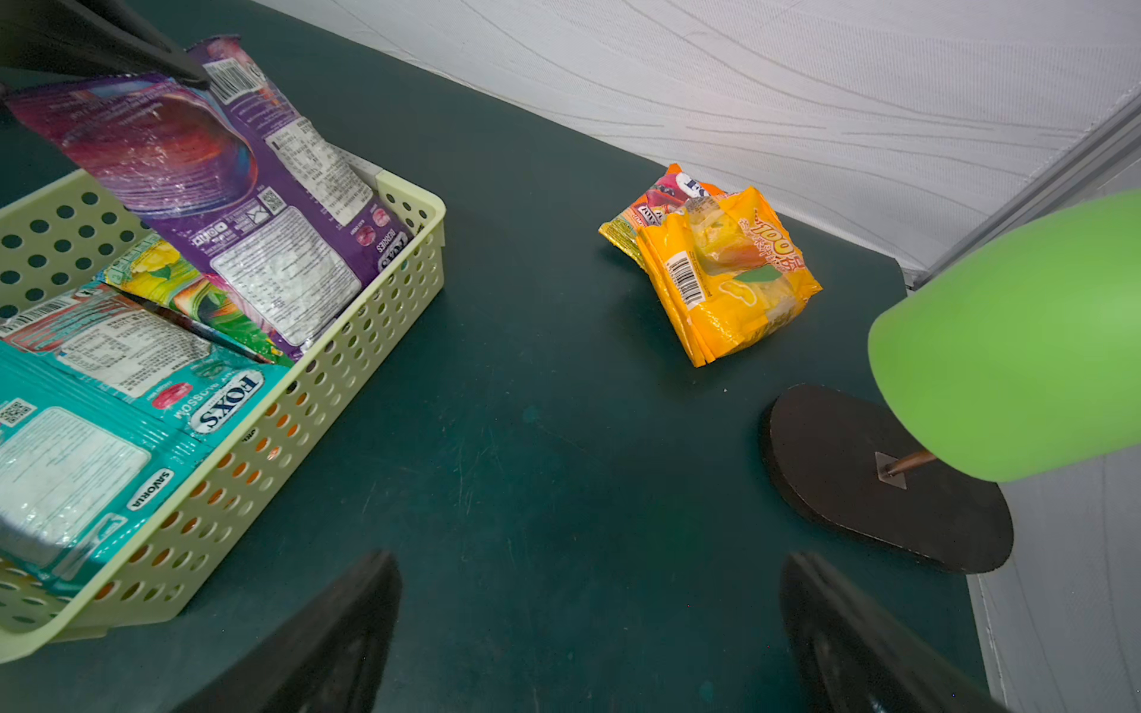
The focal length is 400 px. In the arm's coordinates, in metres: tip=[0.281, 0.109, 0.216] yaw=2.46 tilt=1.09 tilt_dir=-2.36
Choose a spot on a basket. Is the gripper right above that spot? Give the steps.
Basket: at (370, 319)
Where the gripper would land: (522, 625)
Gap right in the picture ~ -0.128 m
Gap up in the picture ~ 0.166 m
Picture right, in the arm's axes = (cos(yaw), sin(yaw)) = (cos(2.46), sin(2.46)) = (-0.777, 0.630)
Picture up, in the arm's axes = (-sin(yaw), cos(yaw)) = (-0.630, -0.777)
Move = gap right * picture right + gap up * picture up = -0.128 * (-0.777, 0.630) + 0.166 * (-0.630, -0.777) = (-0.005, -0.210) m
New position = tip + move = (0.281, 0.109) + (-0.005, -0.210) = (0.276, -0.101) m
Length of the move = sqrt((-0.005)**2 + (-0.210)**2) = 0.210 m
Lined up (within 0.02 m)? 0.210 >= 0.02, so no
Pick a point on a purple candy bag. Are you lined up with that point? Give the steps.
Purple candy bag: at (248, 186)
Where the gripper would land: (522, 625)
Gap right in the picture ~ -0.191 m
Gap up in the picture ~ 0.195 m
Picture right, in the arm's axes = (cos(yaw), sin(yaw)) = (cos(2.46), sin(2.46)) = (-0.777, 0.630)
Picture up, in the arm's axes = (-sin(yaw), cos(yaw)) = (-0.630, -0.777)
Move = gap right * picture right + gap up * picture up = -0.191 * (-0.777, 0.630) + 0.195 * (-0.630, -0.777) = (0.026, -0.272) m
New position = tip + move = (0.281, 0.109) + (0.026, -0.272) = (0.307, -0.163) m
Length of the move = sqrt(0.026**2 + (-0.272)**2) = 0.273 m
Lined up (within 0.02 m)? 0.273 >= 0.02, so no
